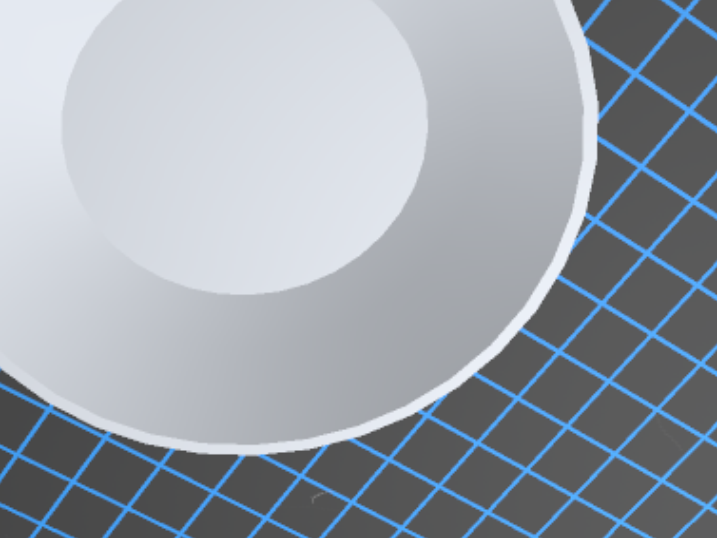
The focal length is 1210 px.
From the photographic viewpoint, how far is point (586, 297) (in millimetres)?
302

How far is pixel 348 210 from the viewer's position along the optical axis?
0.278 m

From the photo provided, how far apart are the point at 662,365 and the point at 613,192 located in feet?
0.171

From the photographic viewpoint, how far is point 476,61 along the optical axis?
0.258 m

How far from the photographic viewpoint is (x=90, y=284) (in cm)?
27.4

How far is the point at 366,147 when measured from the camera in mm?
271

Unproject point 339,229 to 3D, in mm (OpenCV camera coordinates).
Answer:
(-4, -9, 281)

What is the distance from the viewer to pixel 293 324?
0.287 m

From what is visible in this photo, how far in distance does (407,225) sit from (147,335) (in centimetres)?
6.6

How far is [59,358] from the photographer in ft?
0.888

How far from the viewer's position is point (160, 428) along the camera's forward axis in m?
0.279

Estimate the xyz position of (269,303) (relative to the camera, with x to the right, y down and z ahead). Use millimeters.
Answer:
(-21, 8, 286)
